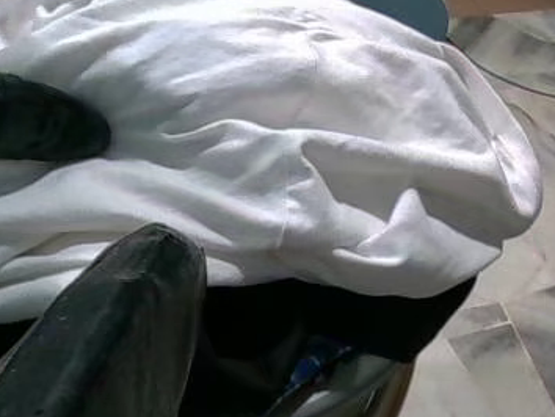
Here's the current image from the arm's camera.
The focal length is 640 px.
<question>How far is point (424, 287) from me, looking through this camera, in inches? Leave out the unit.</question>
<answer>10.9</answer>
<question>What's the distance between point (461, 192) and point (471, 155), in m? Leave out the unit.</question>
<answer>0.020</answer>
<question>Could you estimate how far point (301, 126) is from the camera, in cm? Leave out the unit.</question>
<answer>25.9</answer>
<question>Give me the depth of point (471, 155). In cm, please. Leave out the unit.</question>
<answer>30.0</answer>
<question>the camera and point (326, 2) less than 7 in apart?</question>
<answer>No.</answer>
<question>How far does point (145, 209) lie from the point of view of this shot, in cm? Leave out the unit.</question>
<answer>22.6</answer>
